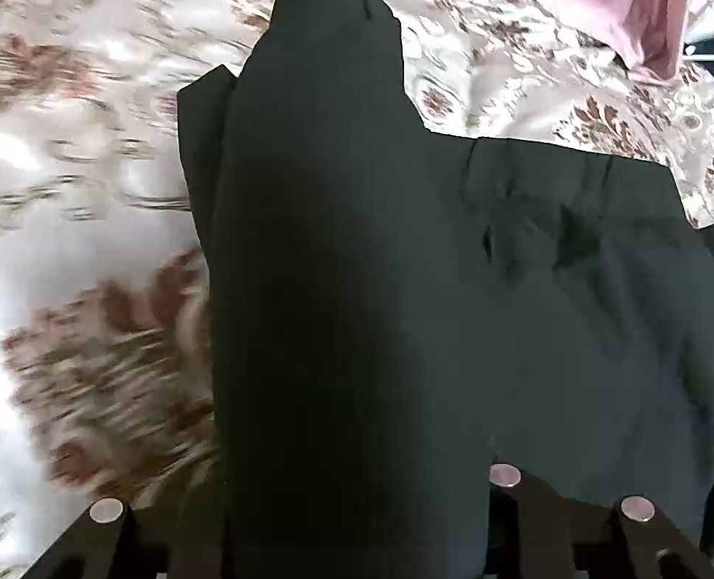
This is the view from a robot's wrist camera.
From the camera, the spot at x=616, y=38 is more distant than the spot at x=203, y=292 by 0.672 meters.
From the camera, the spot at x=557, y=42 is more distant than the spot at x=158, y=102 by 0.493 meters.
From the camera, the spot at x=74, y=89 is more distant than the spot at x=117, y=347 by 0.057 meters.
